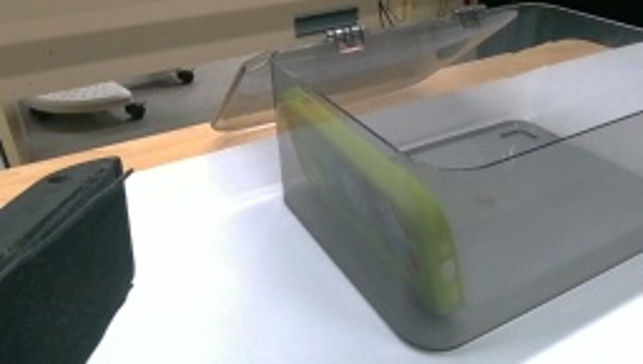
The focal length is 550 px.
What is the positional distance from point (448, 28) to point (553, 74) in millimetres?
96

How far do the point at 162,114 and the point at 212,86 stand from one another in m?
0.288

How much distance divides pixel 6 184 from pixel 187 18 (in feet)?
3.527

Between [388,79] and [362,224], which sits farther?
[388,79]

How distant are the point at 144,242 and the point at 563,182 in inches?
9.13

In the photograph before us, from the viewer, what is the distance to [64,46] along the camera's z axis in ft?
4.249

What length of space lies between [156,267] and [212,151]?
0.536 ft

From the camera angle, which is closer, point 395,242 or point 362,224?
point 395,242

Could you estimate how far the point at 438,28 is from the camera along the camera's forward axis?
37.5 centimetres

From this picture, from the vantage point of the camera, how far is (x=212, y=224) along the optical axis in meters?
0.339

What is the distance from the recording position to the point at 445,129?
0.434 m

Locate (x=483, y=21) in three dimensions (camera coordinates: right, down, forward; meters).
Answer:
(0.120, -0.119, 0.392)

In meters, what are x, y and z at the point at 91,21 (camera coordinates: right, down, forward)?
(-0.557, -0.390, 1.295)

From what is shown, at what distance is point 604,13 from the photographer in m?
1.539

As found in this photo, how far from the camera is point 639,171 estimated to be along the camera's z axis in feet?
0.852

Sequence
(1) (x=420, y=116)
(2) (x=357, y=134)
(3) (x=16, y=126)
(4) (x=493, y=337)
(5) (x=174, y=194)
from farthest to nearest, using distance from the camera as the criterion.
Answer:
1. (3) (x=16, y=126)
2. (1) (x=420, y=116)
3. (5) (x=174, y=194)
4. (4) (x=493, y=337)
5. (2) (x=357, y=134)

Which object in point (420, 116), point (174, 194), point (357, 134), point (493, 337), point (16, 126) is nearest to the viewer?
point (357, 134)

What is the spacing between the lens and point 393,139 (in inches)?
16.11

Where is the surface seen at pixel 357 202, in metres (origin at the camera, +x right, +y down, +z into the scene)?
(0.017, 0.009, 0.257)

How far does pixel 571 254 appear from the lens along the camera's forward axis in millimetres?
264

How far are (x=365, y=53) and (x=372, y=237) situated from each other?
148mm

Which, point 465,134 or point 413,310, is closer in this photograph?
point 413,310

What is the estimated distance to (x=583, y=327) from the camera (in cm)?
26.1
